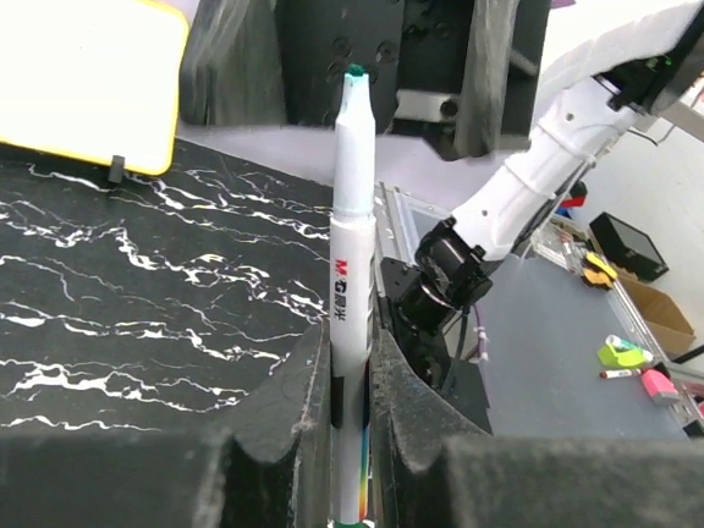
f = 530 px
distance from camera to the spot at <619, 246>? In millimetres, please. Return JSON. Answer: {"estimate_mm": 2475}
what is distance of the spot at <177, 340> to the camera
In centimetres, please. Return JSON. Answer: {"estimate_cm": 49}
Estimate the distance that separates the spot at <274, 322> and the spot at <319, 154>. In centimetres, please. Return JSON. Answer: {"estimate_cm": 33}
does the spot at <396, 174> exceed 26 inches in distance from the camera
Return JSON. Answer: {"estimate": true}
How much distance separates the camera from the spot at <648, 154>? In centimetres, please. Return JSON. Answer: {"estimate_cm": 279}
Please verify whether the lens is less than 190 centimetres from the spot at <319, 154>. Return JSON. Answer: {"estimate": true}
